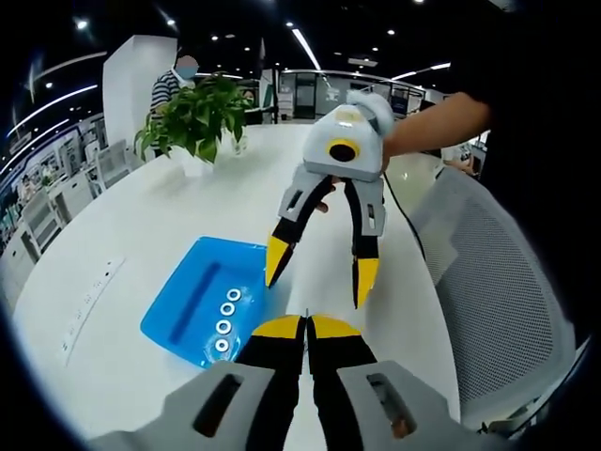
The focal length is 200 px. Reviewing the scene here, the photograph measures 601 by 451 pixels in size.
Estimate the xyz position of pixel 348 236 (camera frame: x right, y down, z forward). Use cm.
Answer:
(8.1, 1.8, 35.9)

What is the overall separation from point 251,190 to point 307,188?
0.338 meters

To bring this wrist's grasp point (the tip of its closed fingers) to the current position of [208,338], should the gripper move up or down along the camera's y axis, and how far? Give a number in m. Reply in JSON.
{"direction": "down", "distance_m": 0.077}

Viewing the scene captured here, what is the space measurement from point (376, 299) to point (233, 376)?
240 millimetres

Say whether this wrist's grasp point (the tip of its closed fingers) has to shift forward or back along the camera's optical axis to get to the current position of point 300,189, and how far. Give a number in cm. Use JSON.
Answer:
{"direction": "forward", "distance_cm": 8.8}

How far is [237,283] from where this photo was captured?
26.4cm

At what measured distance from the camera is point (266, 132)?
1216mm

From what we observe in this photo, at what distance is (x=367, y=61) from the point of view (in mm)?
3943

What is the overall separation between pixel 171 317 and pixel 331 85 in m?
6.616

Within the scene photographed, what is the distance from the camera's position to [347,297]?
0.833 feet

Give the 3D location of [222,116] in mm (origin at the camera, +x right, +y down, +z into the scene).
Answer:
(-240, -317, 478)

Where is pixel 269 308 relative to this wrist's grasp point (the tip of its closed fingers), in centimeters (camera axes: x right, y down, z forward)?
(-4.8, 4.7, 12.2)

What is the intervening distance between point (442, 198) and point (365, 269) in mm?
289

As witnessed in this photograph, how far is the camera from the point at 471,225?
0.825ft

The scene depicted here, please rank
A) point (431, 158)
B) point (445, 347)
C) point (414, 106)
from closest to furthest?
point (445, 347), point (431, 158), point (414, 106)

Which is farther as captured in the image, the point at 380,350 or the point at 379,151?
the point at 380,350

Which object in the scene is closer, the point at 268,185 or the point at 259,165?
the point at 268,185

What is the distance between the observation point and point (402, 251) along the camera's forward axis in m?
0.328

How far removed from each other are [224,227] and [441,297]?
42.3 cm

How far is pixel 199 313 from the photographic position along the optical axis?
216mm

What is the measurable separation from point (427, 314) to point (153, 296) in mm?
406

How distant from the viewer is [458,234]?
27.7 centimetres

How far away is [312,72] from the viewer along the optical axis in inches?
189.12

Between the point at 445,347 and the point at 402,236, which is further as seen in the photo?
the point at 402,236

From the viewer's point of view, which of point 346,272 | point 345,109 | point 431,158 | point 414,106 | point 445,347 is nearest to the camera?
point 345,109

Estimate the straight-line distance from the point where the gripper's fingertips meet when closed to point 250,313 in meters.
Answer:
0.095

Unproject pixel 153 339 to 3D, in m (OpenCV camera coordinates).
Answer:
(-0.154, 0.115, 0.132)
